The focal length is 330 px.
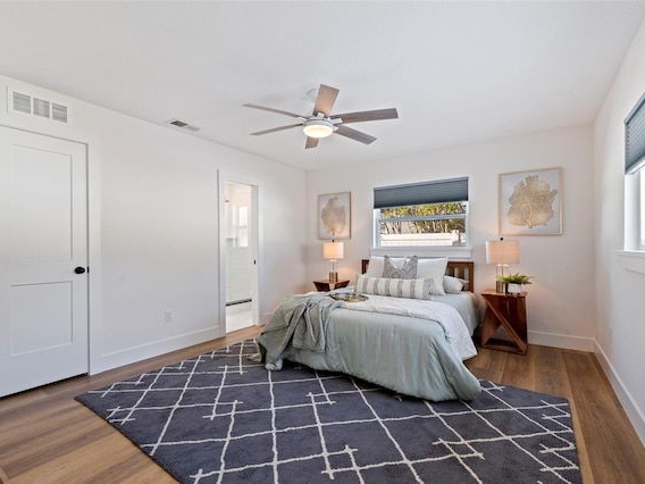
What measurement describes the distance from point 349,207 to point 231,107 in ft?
8.93

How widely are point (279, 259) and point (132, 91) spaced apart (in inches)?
122

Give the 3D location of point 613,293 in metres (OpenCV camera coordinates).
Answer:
(2.40, 0.43, 2.83)

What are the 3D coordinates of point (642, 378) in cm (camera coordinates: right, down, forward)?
(195, 84, 210)

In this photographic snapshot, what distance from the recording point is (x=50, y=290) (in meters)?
2.85

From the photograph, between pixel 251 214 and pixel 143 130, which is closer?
pixel 143 130

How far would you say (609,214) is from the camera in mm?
3008

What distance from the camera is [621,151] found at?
8.55 feet

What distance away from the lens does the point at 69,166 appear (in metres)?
2.96

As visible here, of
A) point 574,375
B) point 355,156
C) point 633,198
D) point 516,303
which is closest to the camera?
point 633,198

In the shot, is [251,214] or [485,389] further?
[251,214]

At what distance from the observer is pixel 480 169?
4.38 m

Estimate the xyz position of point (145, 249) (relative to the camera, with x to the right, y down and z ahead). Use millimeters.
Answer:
(-1904, 79, 3531)

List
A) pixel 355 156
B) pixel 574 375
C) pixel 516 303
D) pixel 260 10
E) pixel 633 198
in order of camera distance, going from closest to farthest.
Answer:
pixel 260 10 → pixel 633 198 → pixel 574 375 → pixel 516 303 → pixel 355 156

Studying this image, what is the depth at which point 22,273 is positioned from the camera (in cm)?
269

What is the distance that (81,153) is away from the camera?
9.93ft

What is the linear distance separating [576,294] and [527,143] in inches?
71.6

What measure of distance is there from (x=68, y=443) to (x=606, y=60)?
174 inches

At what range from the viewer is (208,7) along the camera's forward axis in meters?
1.85

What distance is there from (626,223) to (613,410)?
1337mm

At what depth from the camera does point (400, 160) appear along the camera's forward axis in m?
4.99

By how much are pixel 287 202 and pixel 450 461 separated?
428cm

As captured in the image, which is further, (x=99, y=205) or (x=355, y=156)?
(x=355, y=156)
